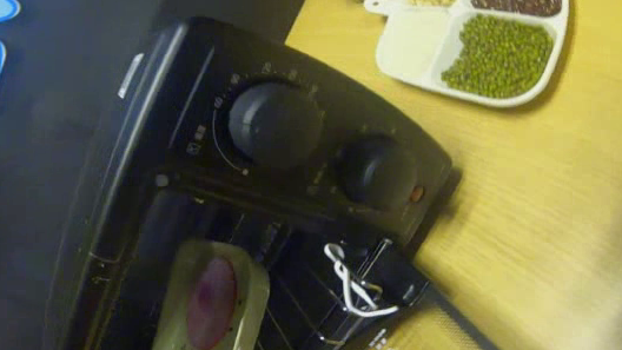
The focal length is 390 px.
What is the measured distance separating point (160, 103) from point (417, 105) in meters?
0.201

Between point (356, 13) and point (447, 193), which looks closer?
point (447, 193)

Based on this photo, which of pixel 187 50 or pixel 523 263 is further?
pixel 523 263

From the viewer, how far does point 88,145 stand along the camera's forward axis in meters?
0.393

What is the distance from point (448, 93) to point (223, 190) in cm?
16.8

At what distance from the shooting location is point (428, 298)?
6.56 inches

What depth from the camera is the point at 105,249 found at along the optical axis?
127 mm

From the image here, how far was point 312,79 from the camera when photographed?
146 millimetres

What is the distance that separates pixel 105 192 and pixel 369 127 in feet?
0.376

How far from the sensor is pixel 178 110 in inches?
4.82

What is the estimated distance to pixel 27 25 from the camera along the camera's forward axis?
0.310 metres

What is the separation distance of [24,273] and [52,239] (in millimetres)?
82

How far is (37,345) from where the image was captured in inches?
17.15

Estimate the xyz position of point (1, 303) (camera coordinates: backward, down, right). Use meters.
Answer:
(-0.387, 0.204, -0.450)

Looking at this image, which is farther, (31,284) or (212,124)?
(31,284)

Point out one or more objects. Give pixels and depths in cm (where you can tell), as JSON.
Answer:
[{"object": "black electric oven", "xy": [266, 163], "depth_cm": 13.2}, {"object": "white cord", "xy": [352, 290]}]

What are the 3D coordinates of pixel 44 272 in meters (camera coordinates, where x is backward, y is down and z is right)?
(-0.413, 0.147, -0.369)

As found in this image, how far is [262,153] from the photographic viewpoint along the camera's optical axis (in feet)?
0.426
